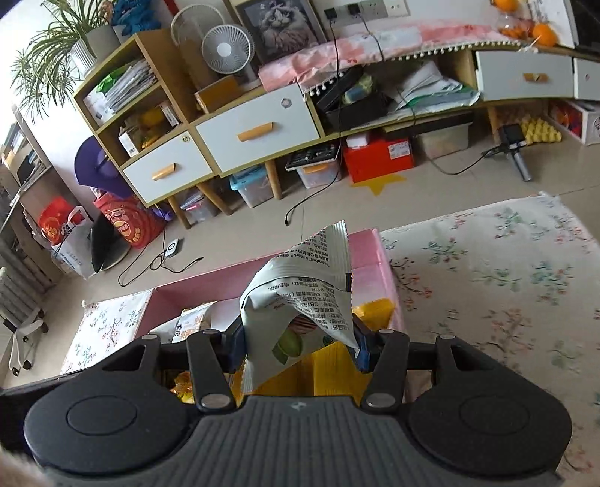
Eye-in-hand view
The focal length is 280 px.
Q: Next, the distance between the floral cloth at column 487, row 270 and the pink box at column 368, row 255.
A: About 110 mm
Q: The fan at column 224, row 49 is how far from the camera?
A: About 701 mm
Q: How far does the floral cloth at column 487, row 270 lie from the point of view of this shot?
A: About 199 mm
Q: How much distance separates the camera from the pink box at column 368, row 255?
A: About 241 mm
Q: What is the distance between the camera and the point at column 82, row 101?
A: About 696 mm
